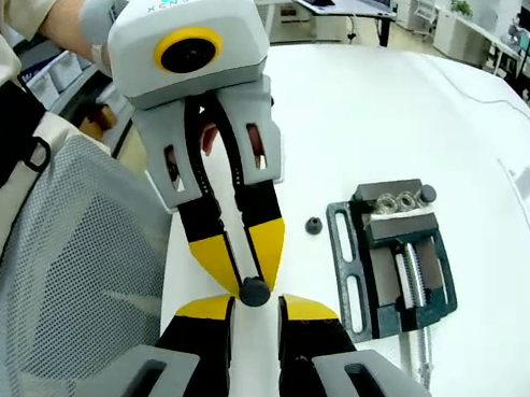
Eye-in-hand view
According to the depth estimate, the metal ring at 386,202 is 188 millimetres from the camera.
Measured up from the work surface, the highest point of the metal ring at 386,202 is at 50 millimetres.
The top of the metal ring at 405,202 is 52 millimetres above the work surface.
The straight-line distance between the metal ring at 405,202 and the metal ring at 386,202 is 22 millimetres.
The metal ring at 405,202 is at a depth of 183 millimetres.
